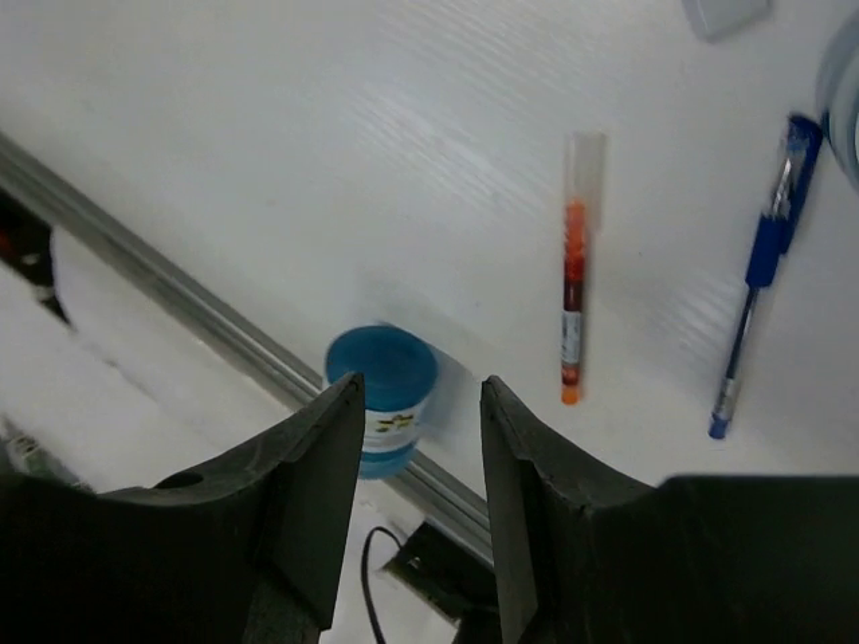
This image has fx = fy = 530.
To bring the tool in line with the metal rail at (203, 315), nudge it left.
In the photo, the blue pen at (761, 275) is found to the right of the gripper.
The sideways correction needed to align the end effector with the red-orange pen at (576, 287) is 0.069 metres right.
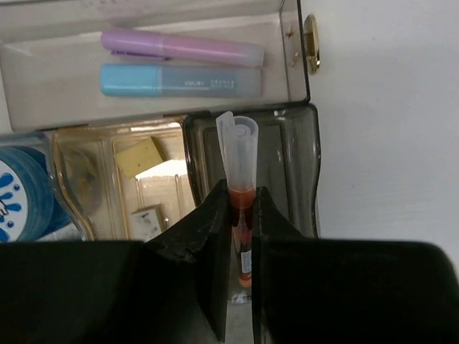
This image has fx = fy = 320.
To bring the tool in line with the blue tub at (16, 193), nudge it left.
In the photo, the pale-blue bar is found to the left of the gripper.
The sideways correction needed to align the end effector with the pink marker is 0.046 metres left.
